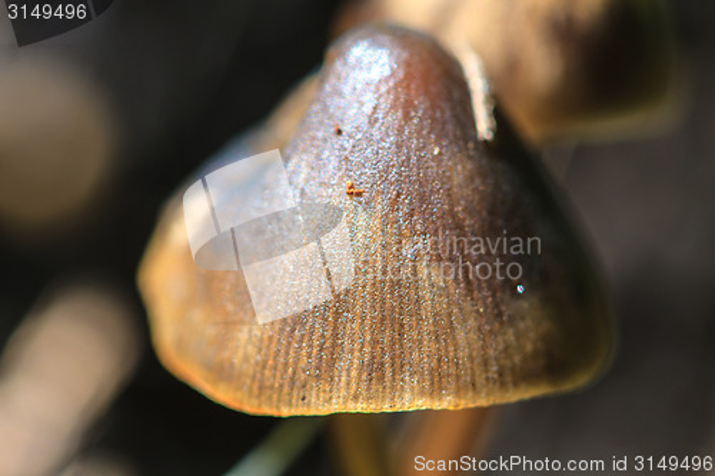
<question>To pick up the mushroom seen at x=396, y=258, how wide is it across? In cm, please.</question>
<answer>1.8 cm</answer>
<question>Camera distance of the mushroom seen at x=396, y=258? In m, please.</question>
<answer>0.043 m</answer>
